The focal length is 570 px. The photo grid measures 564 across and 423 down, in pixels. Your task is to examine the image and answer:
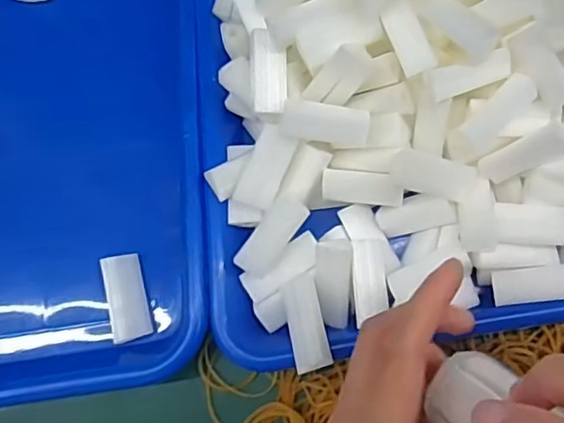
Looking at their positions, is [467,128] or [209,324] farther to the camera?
[209,324]

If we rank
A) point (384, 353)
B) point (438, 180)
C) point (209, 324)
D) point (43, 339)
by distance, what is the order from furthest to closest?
point (43, 339) > point (209, 324) > point (438, 180) > point (384, 353)

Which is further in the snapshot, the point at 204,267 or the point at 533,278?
the point at 204,267

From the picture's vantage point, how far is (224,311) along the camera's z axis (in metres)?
0.32

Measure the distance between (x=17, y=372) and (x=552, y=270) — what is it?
0.949 feet

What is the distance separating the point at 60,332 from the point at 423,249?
0.20 meters

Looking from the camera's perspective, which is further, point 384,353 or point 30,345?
point 30,345

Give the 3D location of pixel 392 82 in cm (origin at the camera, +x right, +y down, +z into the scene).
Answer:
(5.9, -6.9, 29.0)

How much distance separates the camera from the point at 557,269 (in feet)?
0.95

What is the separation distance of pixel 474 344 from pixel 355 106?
147 millimetres

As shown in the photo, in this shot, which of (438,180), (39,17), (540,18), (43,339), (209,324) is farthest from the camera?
(39,17)

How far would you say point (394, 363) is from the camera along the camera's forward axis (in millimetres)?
218

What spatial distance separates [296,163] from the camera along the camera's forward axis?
31.3 centimetres

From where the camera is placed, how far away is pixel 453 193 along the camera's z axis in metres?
0.30

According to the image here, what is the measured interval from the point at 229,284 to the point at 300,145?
0.08 m

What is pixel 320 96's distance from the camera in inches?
12.05

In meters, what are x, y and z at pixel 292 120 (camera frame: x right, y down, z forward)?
(0.006, -0.048, 0.298)

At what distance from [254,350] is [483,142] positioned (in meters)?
0.16

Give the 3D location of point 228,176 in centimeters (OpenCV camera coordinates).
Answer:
(-2.6, -2.0, 31.7)

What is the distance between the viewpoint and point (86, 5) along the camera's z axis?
1.417ft

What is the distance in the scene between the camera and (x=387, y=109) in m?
0.29

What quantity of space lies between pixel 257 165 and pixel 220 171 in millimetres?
21

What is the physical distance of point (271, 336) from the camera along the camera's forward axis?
329mm
